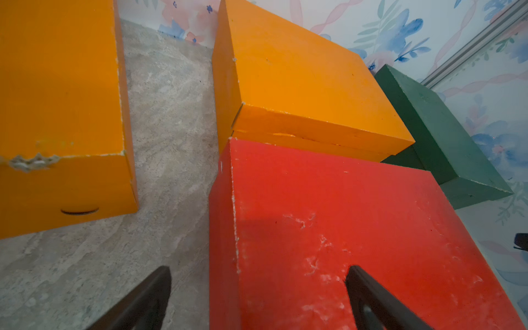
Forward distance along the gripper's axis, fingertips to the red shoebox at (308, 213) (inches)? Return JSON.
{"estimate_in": 2.5}
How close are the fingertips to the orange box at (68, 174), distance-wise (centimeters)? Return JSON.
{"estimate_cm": 13.5}
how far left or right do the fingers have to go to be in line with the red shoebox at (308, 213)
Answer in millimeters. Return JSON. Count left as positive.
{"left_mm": -42}
